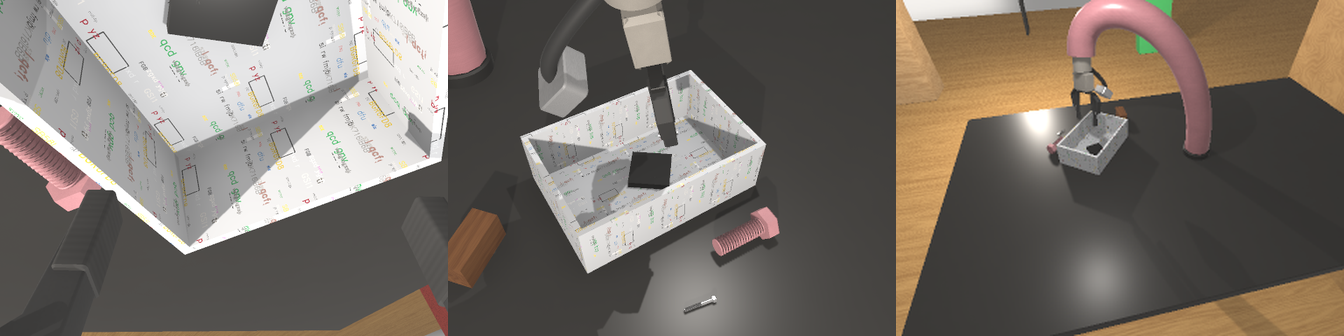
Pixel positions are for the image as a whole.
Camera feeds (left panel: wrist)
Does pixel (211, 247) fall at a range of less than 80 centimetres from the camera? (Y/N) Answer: Y.
